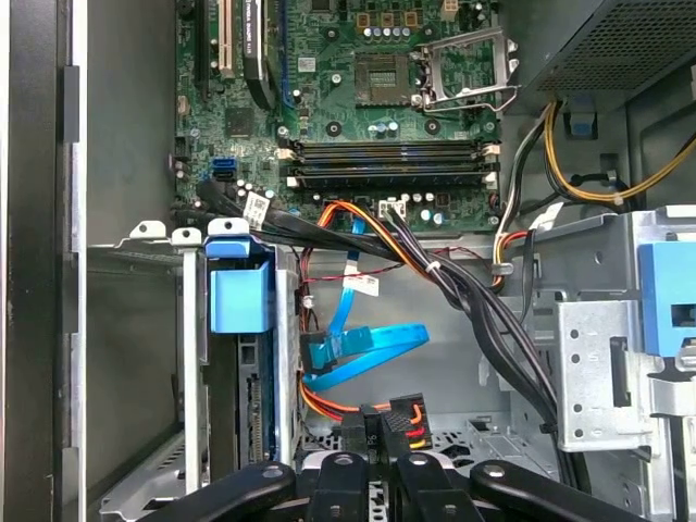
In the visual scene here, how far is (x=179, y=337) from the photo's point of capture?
0.33 m

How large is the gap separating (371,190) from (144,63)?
0.17 meters

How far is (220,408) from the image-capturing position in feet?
0.60

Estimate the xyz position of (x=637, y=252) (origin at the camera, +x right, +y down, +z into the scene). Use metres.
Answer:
(0.121, -0.005, 0.178)

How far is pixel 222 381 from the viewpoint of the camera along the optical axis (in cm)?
18.3

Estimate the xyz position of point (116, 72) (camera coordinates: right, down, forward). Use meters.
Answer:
(-0.123, -0.105, 0.231)

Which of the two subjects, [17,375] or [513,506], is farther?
[17,375]

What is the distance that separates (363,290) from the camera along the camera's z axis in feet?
0.90

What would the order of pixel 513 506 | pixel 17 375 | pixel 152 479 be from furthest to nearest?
pixel 152 479 → pixel 17 375 → pixel 513 506

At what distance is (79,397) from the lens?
16.8 centimetres

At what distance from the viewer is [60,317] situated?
166mm

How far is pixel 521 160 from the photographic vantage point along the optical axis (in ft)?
1.05

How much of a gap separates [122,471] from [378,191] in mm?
235

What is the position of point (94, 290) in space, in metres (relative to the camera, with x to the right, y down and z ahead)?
(-0.129, 0.013, 0.220)

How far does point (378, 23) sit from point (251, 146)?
13.7cm

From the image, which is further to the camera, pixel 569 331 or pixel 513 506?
pixel 569 331

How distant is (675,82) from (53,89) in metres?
0.35

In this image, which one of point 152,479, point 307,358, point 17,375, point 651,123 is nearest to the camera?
point 17,375

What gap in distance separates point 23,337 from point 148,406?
12.4 centimetres

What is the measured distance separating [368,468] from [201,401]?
10.0cm

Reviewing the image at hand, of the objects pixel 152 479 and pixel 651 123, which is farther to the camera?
pixel 651 123

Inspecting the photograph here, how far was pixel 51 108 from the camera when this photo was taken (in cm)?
16.6

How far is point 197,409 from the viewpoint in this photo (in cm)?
18.1
